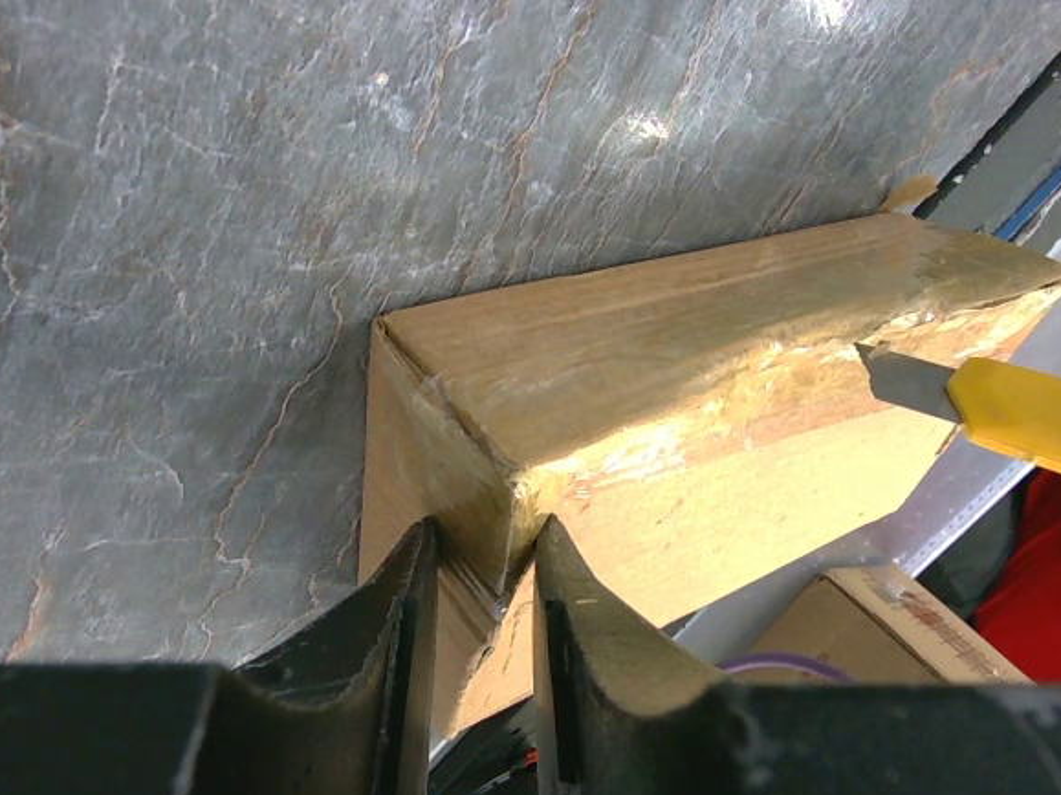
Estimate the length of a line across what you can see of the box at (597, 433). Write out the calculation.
Actual span ≈ 19.8 cm
Opposite edges: (361, 554), (987, 236)
Apparent span = sqrt((987 - 361)^2 + (554 - 236)^2) = 702 px
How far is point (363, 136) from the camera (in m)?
0.116
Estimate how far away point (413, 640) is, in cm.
10.8
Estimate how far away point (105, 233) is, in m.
0.104
